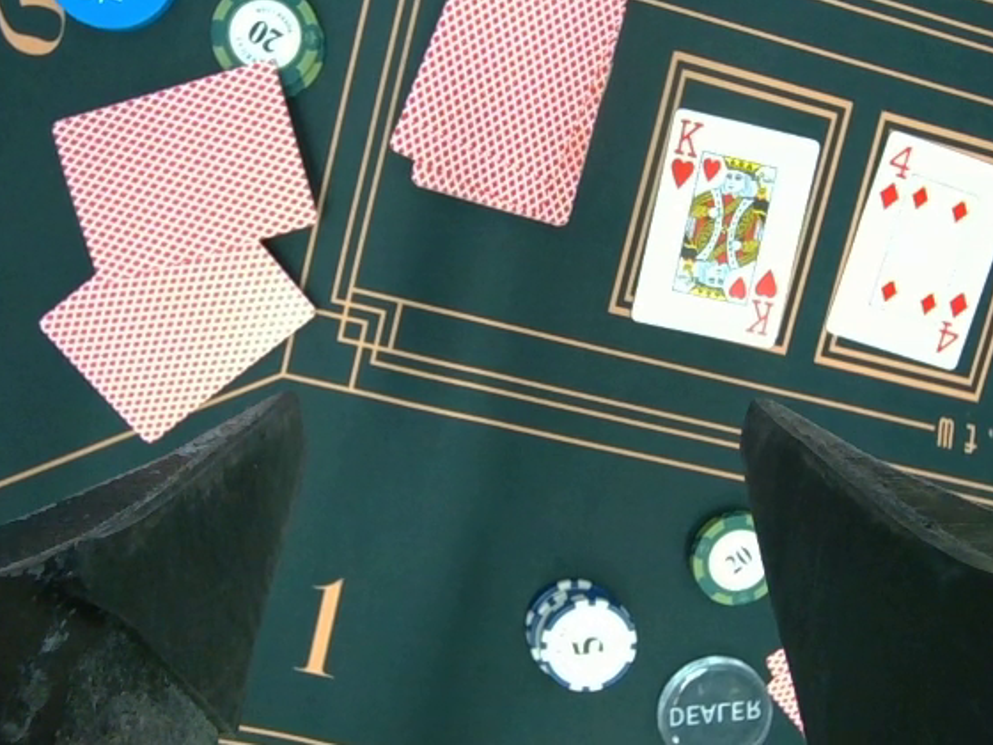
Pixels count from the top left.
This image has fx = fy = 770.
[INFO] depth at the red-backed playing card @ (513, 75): 29.8 centimeters
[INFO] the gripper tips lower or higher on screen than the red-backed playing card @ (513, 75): lower
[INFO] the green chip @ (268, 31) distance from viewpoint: 28.6 centimeters
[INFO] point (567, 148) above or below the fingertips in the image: above
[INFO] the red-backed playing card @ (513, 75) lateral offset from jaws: left 0.6 centimeters
